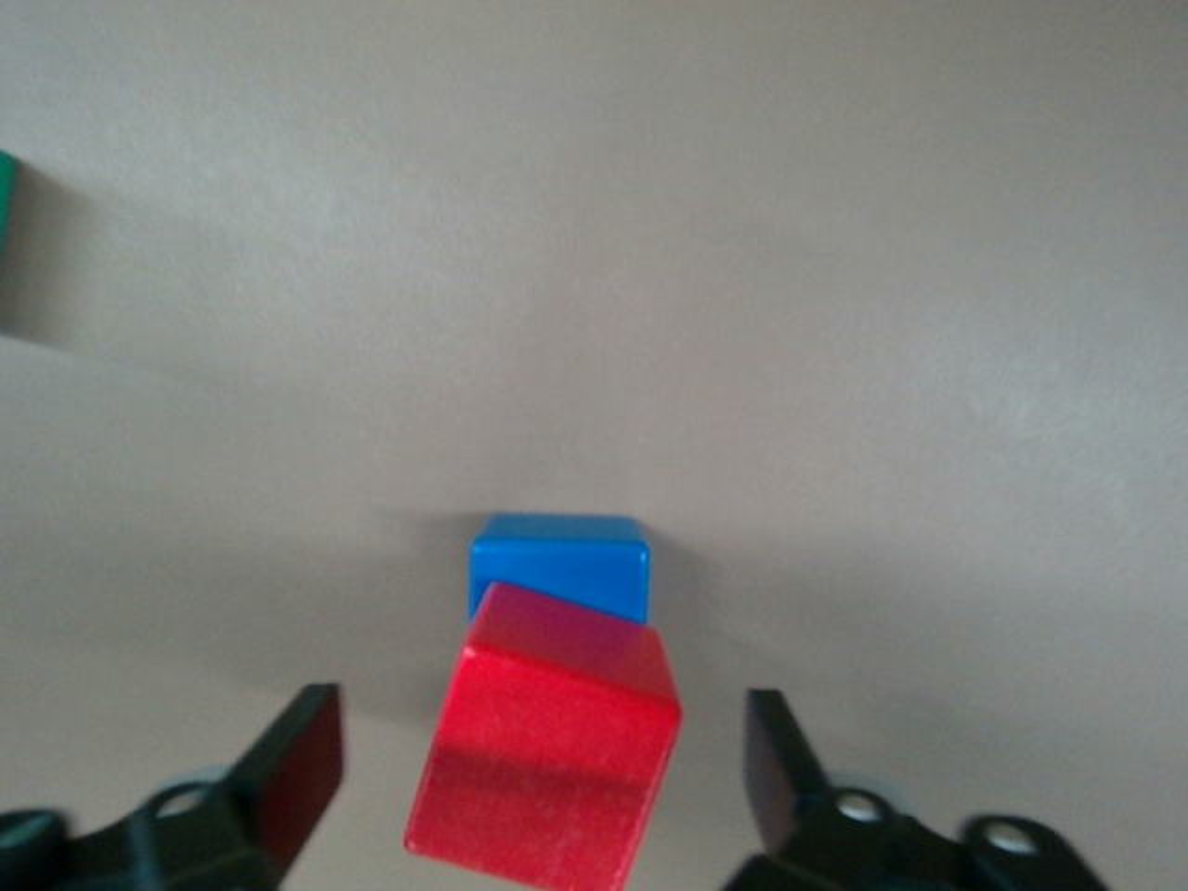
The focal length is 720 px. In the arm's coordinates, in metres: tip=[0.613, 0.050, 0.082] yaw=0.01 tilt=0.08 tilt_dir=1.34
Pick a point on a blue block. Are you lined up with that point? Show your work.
Blue block: pixel (557, 561)
Where the gripper would land: (551, 709)
Error right in the picture ≈ 0.001 m
Error up in the picture ≈ 0.027 m
Picture right, in the arm's axes = (cos(yaw), sin(yaw)) = (cos(0.01), sin(0.01)) = (1.000, 0.010)
Picture up, in the arm's axes = (-sin(yaw), cos(yaw)) = (-0.010, 1.000)
Move = error right × picture right + error up × picture up = 0.001 × (1.000, 0.010) + 0.027 × (-0.010, 1.000) = (0.001, 0.027) m
Goal = tip + move = (0.613, 0.050) + (0.001, 0.027) = (0.614, 0.077) m
Distance to move = √(0.001² + 0.027²) = 0.027 m
Lined up (within 0.02 m)? 0.027 ≥ 0.02, so no
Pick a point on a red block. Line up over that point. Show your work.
Red block: pixel (546, 754)
Where the gripper would land: (551, 709)
Error right in the picture ≈ 0.000 m
Error up in the picture ≈ -0.004 m
Picture right, in the arm's axes = (cos(yaw), sin(yaw)) = (cos(0.01), sin(0.01)) = (1.000, 0.010)
Picture up, in the arm's axes = (-sin(yaw), cos(yaw)) = (-0.010, 1.000)
Move = error right × picture right + error up × picture up = 0.000 × (1.000, 0.010) + (-0.004) × (-0.010, 1.000) = (0.000, -0.004) m
Goal = tip + move = (0.613, 0.050) + (0.000, -0.004) = (0.613, 0.046) m
Distance to move = √(0.000² + (-0.004)²) = 0.004 m
Lined up before the move (within 0.02 m)? 0.004 < 0.02, so yes
